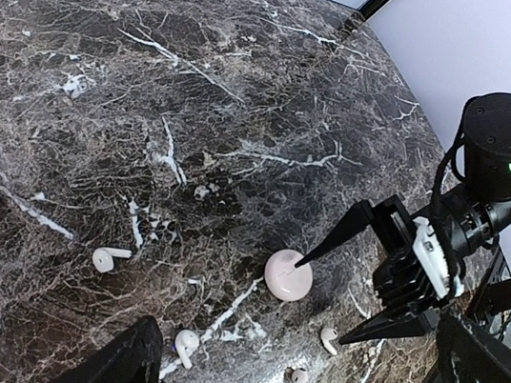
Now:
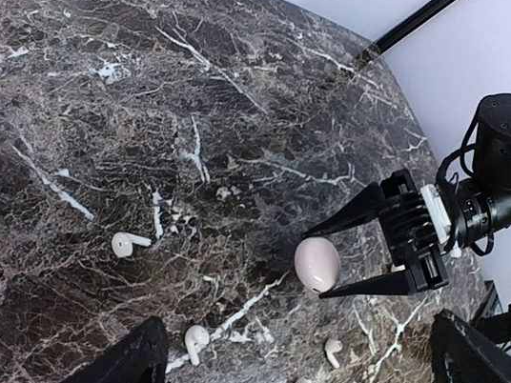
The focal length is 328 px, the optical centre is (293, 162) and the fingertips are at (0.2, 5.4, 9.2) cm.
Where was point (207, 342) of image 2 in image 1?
[197, 345]
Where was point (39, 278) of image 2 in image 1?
[29, 303]
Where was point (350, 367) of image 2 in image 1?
[349, 352]
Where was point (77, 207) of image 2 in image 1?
[56, 228]
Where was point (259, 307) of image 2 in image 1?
[248, 303]
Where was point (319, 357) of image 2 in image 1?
[316, 346]
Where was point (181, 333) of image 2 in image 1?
[171, 339]
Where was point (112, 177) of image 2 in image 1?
[86, 193]
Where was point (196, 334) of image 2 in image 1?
[185, 339]
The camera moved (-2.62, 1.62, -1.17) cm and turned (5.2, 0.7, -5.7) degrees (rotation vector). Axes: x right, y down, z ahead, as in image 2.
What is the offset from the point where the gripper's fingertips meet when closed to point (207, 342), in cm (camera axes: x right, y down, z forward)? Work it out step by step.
Match in image 1: (197, 345)
Lens distortion: too large to triangulate
Depth by eye ≈ 21.4 cm
Right of the camera ≈ -6.4 cm
Down from the camera ≈ 13.5 cm
From the fingertips = (right, down, depth) − fingertips = (-6.4, 13.5, 21.4) − (0.2, 5.4, 9.2) = (-6.6, 8.1, 12.2) cm
Between the fingers? no
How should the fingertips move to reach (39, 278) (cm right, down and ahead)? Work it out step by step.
Match in image 1: (29, 303)
Lens distortion: too large to triangulate
Depth by eye ≈ 16.1 cm
Right of the camera ≈ -16.7 cm
Down from the camera ≈ 7.7 cm
From the fingertips = (right, down, depth) − fingertips = (-16.7, 7.7, 16.1) − (0.2, 5.4, 9.2) = (-16.9, 2.3, 6.9) cm
Between the fingers? no
